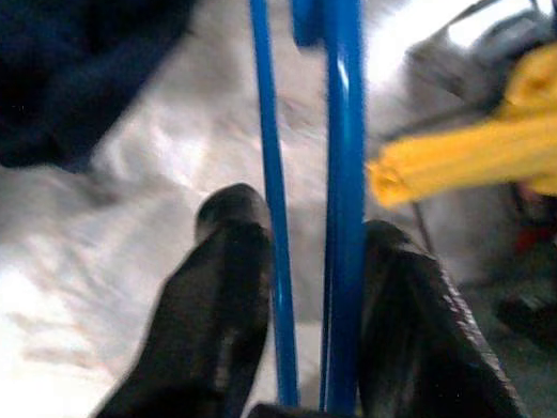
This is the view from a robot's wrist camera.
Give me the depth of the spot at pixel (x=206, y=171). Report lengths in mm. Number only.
934
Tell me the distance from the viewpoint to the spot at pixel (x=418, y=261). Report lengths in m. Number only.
0.072
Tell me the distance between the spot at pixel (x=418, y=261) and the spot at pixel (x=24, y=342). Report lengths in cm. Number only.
78.1
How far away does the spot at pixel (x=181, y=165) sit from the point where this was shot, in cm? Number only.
91.1
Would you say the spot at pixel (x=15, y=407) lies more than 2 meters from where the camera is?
no
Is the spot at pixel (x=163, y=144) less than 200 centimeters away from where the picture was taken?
yes
